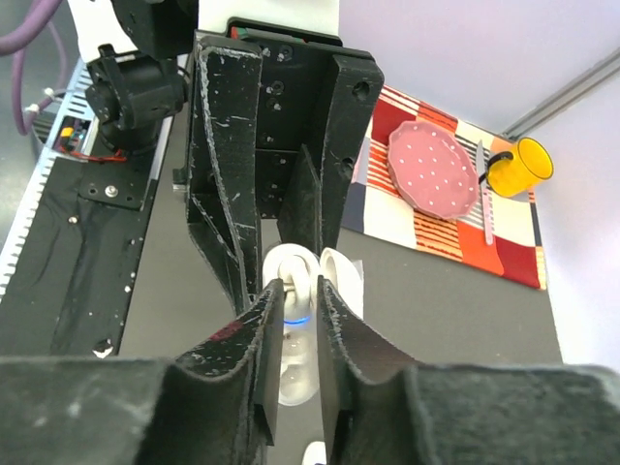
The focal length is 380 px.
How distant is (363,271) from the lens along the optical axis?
0.560 m

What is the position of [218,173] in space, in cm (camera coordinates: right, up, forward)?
(-3.6, 2.4, 14.9)

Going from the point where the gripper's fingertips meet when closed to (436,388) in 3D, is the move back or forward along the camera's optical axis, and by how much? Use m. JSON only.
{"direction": "back", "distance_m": 0.116}

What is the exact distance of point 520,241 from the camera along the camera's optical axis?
71.7 cm

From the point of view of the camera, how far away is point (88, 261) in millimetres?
416

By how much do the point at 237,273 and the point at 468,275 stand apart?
0.561 m

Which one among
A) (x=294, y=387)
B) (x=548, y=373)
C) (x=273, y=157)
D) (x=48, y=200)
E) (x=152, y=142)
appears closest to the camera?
(x=548, y=373)

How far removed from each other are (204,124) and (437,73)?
0.709m

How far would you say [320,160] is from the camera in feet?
0.545

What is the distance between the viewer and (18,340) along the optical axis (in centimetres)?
36.6

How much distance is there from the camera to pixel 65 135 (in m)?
0.455

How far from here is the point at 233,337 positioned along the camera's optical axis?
89 millimetres

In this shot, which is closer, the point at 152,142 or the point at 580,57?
the point at 152,142

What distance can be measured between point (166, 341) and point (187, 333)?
0.024m

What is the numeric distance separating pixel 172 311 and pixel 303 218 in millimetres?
314

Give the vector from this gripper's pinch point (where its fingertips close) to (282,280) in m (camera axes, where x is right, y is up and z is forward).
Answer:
(-0.007, 0.003, -0.002)

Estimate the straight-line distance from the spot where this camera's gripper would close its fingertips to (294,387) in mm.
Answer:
45

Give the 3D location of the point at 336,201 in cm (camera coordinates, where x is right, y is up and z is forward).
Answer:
(1.2, 1.5, 17.1)

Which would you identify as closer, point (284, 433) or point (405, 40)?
point (284, 433)

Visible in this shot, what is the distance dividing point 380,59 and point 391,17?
0.280 ft

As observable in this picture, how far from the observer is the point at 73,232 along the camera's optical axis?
1.372 feet

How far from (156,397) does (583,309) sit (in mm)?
829

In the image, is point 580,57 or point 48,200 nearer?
point 48,200

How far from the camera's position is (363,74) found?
5.95 inches

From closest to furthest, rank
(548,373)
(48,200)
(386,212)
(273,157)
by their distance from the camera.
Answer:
1. (548,373)
2. (273,157)
3. (48,200)
4. (386,212)

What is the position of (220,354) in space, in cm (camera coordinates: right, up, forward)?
(-1.8, -2.4, 7.8)

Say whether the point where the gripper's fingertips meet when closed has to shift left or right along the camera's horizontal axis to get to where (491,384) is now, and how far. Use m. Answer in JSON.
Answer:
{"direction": "right", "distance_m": 0.020}
